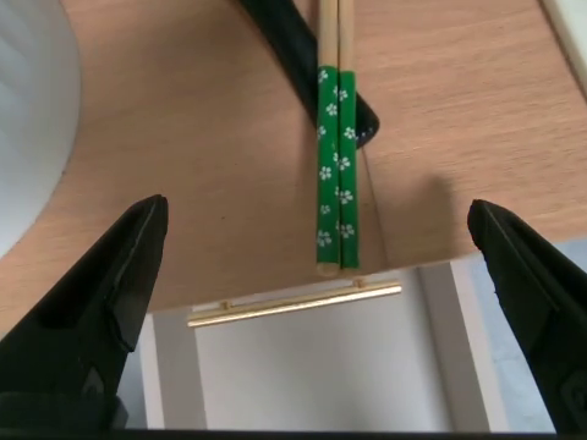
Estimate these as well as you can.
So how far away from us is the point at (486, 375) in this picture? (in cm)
40.6
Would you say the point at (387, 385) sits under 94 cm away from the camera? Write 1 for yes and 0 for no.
1
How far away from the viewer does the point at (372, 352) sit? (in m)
0.534
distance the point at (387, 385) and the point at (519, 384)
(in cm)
48.9
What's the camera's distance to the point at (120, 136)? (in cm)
18.6
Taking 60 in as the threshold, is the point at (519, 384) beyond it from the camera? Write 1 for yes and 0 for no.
0
